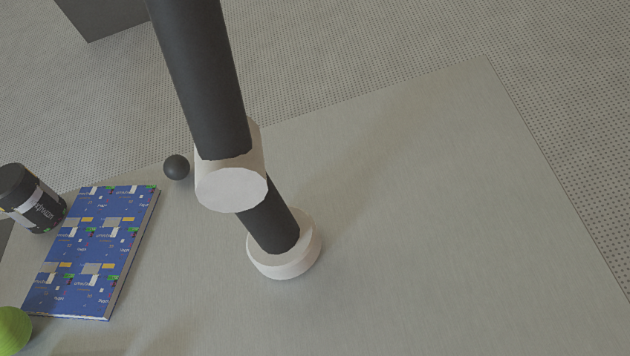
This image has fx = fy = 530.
Query: How far back from the lens is point (39, 222)? Answer in cm.
Result: 86.9
Query: What distance separates point (463, 150) from the camera? Answer in cm.
Result: 74.3
Query: Please verify whether the lens is less than 60 cm from the ball at (176, 167). (Y/N)
Result: N
Query: What is the true 3D distance from the can at (29, 199) to point (463, 150)? Answer in cm.
Result: 67.0
Query: Need depth of point (258, 81) from the camera. Answer in cm.
Result: 193.1
Query: distance camera the can at (29, 199)
Answer in cm.
Result: 83.8
